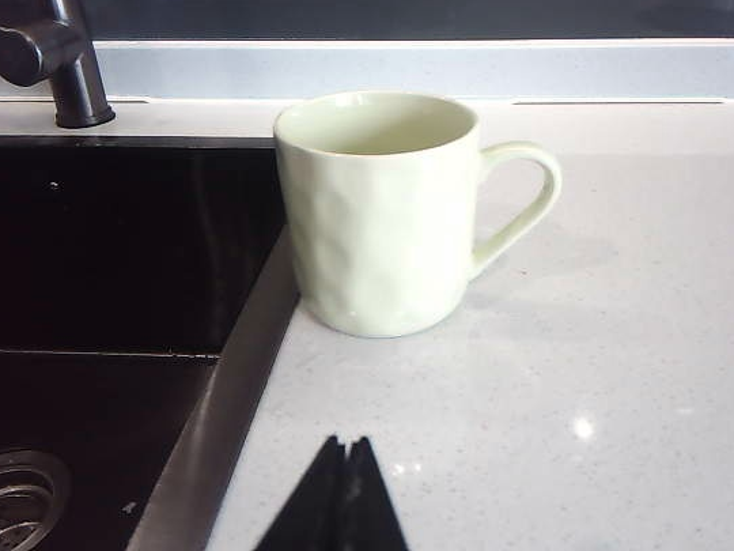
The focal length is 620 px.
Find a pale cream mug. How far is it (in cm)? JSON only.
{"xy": [375, 218], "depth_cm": 24.2}
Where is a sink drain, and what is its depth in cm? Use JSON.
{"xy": [7, 497], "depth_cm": 21.9}
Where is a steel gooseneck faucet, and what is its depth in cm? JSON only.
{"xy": [48, 21], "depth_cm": 50.7}
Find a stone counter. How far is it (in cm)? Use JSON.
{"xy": [619, 362], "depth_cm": 26.4}
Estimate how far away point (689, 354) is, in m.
0.268
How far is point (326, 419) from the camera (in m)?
0.235
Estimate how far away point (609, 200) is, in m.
0.403
